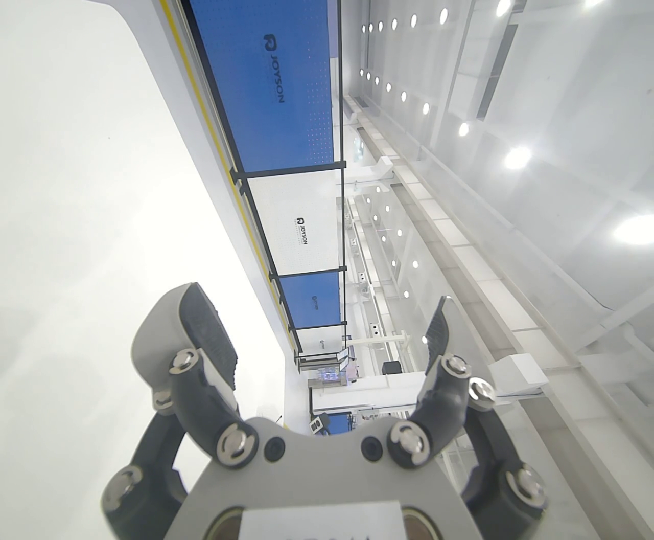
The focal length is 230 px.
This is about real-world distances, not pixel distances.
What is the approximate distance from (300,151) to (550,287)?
3353 millimetres

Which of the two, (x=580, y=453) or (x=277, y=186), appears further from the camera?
(x=580, y=453)

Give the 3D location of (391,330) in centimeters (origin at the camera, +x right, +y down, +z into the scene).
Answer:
(154.9, 120.4, 492.0)

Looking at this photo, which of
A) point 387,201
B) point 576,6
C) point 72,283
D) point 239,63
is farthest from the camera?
point 387,201

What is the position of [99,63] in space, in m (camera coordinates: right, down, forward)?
(-0.207, -0.199, 0.213)

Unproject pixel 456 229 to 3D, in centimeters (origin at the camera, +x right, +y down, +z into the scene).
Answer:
(244.3, -82.0, 406.8)

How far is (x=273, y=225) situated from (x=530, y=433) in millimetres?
3880

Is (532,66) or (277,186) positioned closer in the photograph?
(277,186)

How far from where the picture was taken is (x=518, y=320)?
2.972 m

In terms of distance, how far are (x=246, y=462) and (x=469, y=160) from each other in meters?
4.821

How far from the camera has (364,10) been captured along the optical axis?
5.673m

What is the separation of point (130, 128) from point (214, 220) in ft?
0.635

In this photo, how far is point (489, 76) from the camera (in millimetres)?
3229

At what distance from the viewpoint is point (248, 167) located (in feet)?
5.931

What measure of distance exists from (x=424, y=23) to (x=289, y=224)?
5249 millimetres

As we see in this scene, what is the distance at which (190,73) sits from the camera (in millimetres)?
1413

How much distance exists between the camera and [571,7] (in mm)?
2319

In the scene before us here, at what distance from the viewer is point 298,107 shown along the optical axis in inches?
61.00

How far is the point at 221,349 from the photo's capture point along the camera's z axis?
0.333ft

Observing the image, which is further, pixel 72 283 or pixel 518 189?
pixel 518 189

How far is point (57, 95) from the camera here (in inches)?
6.88

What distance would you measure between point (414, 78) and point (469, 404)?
6477mm

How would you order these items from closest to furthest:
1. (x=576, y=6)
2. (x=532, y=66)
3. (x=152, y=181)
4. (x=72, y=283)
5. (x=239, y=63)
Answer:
(x=72, y=283), (x=152, y=181), (x=239, y=63), (x=576, y=6), (x=532, y=66)
